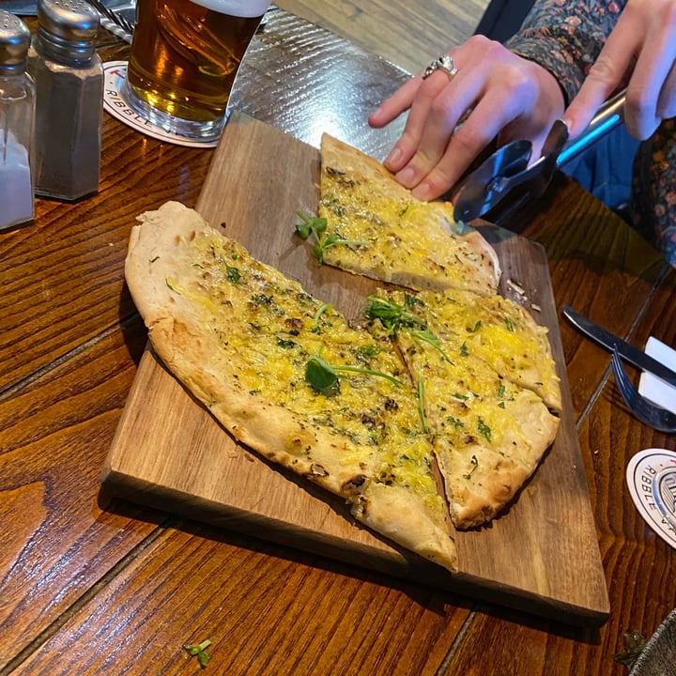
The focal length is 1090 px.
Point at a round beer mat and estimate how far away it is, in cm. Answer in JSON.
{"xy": [131, 115], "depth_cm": 77.1}
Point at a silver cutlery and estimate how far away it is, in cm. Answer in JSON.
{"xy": [620, 345], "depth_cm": 81.7}
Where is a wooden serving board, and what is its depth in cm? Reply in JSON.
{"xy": [301, 511], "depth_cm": 57.4}
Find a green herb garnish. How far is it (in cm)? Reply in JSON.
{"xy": [330, 372], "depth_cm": 62.7}
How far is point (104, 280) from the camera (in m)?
0.650
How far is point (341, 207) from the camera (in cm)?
78.7
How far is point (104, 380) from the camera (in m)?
0.600
